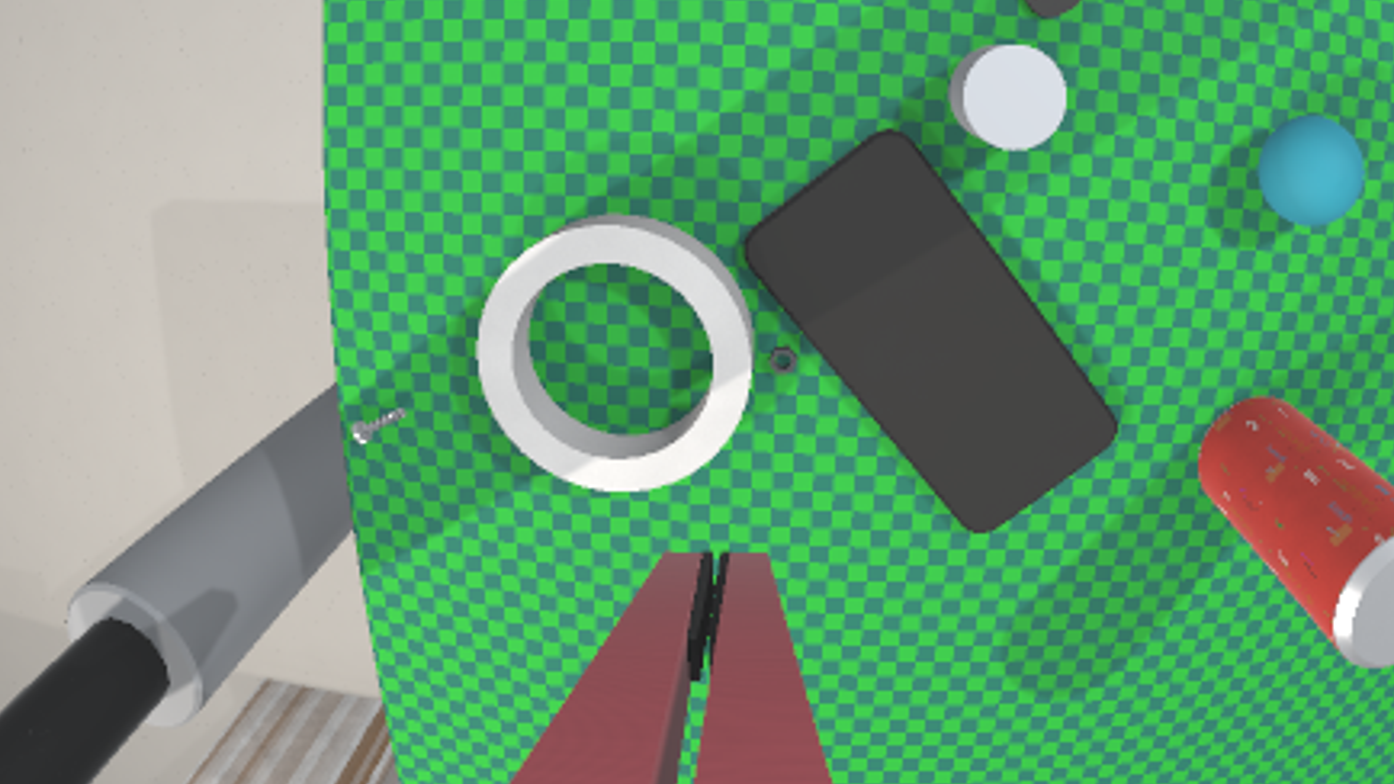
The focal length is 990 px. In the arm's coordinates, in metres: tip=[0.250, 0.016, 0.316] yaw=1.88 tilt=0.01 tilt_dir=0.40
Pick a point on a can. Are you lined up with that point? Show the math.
Can: at (1334, 531)
Where the gripper would land: (771, 220)
Offset right in the picture ≈ 0.184 m
Offset up in the picture ≈ -0.084 m
Picture right, in the arm's axes = (cos(yaw), sin(yaw)) = (cos(1.88), sin(1.88)) = (-0.304, 0.953)
Picture up, in the arm's axes = (-sin(yaw), cos(yaw)) = (-0.953, -0.304)
Move = offset right * picture right + offset up * picture up = 0.184 * (-0.304, 0.953) + (-0.084) * (-0.953, -0.304) = (0.024, 0.201) m
New position = tip + move = (0.250, 0.016) + (0.024, 0.201) = (0.274, 0.217) m
Distance to move = sqrt(0.024^2 + 0.201^2) = 0.202 m
Lined up (within 0.02 m)? 0.202 >= 0.02, so no
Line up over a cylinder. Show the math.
Cylinder: at (1010, 94)
Where the gripper would land: (771, 220)
Offset right in the picture ≈ 0.082 m
Offset up in the picture ≈ 0.047 m
Picture right, in the arm's axes = (cos(yaw), sin(yaw)) = (cos(1.88), sin(1.88)) = (-0.304, 0.953)
Picture up, in the arm's axes = (-sin(yaw), cos(yaw)) = (-0.953, -0.304)
Move = offset right * picture right + offset up * picture up = 0.082 * (-0.304, 0.953) + 0.047 * (-0.953, -0.304) = (-0.070, 0.064) m
New position = tip + move = (0.250, 0.016) + (-0.070, 0.064) = (0.180, 0.080) m
Distance to move = sqrt((-0.070)^2 + 0.064^2) = 0.095 m
Lined up to begin with (within 0.02 m)? 0.095 >= 0.02, so no
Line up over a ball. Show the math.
Ball: at (1312, 171)
Where the gripper would land: (771, 220)
Offset right in the picture ≈ 0.197 m
Offset up in the picture ≈ 0.024 m
Picture right, in the arm's axes = (cos(yaw), sin(yaw)) = (cos(1.88), sin(1.88)) = (-0.304, 0.953)
Picture up, in the arm's axes = (-sin(yaw), cos(yaw)) = (-0.953, -0.304)
Move = offset right * picture right + offset up * picture up = 0.197 * (-0.304, 0.953) + 0.024 * (-0.953, -0.304) = (-0.083, 0.180) m
New position = tip + move = (0.250, 0.016) + (-0.083, 0.180) = (0.167, 0.196) m
Distance to move = sqrt((-0.083)^2 + 0.180^2) = 0.198 m
Lined up to begin with (within 0.02 m)? 0.198 >= 0.02, so no
